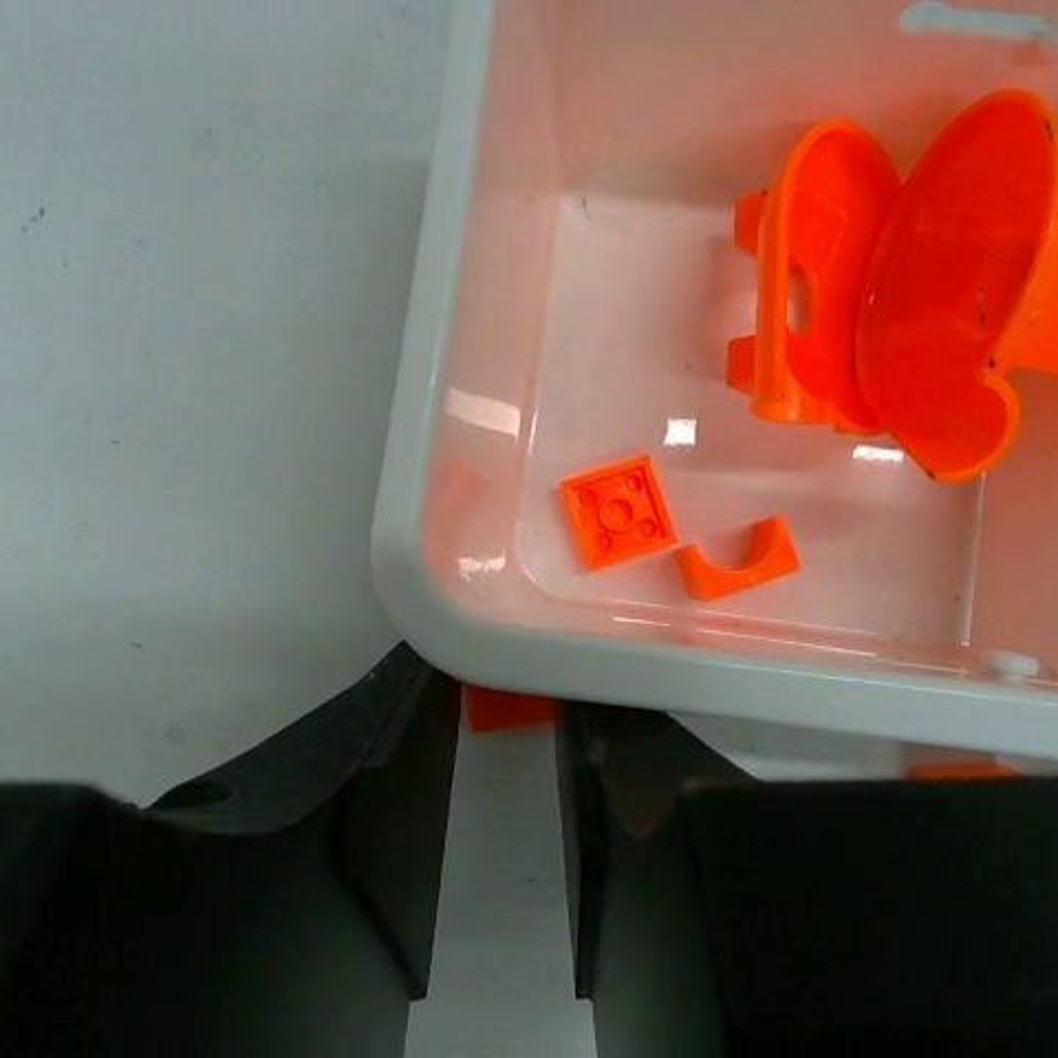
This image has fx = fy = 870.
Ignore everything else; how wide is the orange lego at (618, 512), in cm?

roughly 1.6 centimeters

